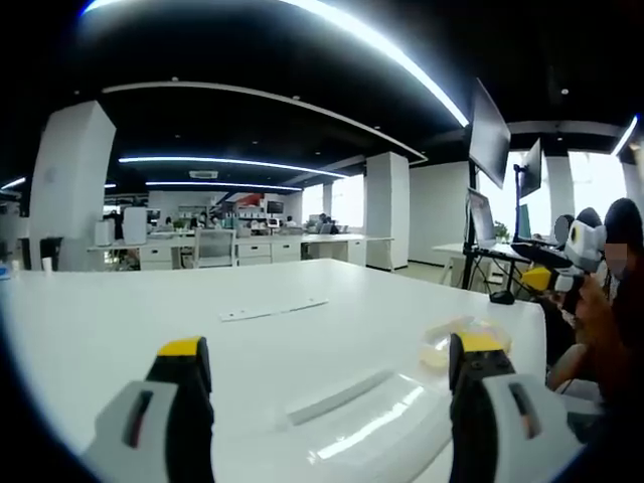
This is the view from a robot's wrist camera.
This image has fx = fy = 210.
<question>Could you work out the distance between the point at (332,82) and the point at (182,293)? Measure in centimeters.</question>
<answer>267.4 cm</answer>
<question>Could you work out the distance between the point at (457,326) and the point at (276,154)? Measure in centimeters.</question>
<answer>482.2 cm</answer>
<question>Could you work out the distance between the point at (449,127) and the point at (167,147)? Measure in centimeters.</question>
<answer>535.4 cm</answer>
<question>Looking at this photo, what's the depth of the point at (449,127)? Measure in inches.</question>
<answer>116.0 in</answer>
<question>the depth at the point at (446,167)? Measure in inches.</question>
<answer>168.1 in</answer>
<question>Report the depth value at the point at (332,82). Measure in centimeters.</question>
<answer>209.0 cm</answer>
